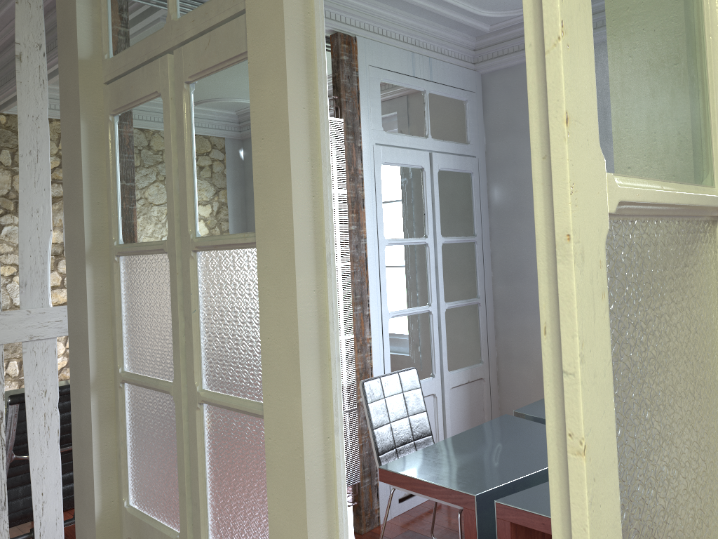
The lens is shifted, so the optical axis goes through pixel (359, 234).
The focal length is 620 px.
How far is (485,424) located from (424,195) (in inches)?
59.0

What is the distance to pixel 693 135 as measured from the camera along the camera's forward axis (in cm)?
72

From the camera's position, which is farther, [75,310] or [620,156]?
[75,310]

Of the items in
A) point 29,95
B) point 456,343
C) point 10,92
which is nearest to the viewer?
point 29,95

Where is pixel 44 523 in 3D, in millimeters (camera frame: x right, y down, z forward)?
(-1193, 1093, 2355)

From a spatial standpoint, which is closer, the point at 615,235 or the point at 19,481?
the point at 615,235

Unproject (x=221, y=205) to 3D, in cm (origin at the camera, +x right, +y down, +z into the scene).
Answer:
(-37, -8, 168)

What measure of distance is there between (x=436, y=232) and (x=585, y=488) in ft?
11.8

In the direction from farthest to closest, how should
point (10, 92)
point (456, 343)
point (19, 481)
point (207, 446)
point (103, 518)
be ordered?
point (10, 92) → point (456, 343) → point (19, 481) → point (103, 518) → point (207, 446)

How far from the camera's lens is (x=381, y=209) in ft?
12.0

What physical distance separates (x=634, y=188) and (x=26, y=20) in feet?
8.30

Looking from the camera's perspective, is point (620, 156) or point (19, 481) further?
point (19, 481)

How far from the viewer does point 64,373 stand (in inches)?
203

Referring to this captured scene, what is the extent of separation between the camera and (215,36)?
65.4 inches

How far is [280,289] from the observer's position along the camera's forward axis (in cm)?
135

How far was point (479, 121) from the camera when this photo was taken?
4446 mm

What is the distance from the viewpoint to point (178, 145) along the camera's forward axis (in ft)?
5.93

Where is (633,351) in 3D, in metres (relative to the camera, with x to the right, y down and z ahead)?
(0.25, 0.11, 0.57)

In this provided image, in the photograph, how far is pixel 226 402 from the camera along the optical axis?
166 cm

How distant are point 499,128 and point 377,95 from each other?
1.14m

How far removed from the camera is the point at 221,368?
169 centimetres

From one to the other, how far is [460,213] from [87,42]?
2.71 m

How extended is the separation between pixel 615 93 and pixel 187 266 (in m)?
1.44
